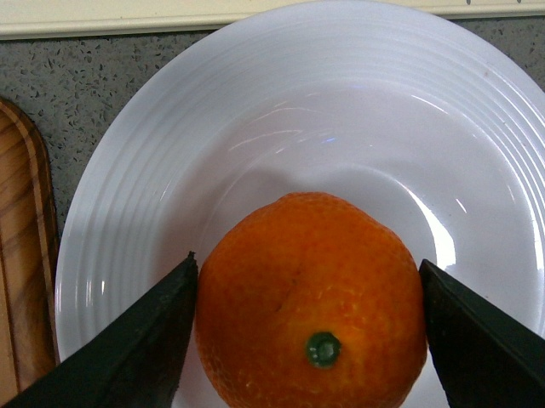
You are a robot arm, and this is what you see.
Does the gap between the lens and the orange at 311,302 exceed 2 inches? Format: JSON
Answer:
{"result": true}
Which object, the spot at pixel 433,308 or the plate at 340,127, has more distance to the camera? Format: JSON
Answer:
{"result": "plate at 340,127"}
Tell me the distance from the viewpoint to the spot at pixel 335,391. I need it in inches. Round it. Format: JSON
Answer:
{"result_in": 3}
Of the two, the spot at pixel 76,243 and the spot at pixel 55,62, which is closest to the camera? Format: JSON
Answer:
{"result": "spot at pixel 76,243"}
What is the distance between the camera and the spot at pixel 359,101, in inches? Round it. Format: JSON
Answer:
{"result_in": 5}
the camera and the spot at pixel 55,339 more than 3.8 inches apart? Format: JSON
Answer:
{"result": true}
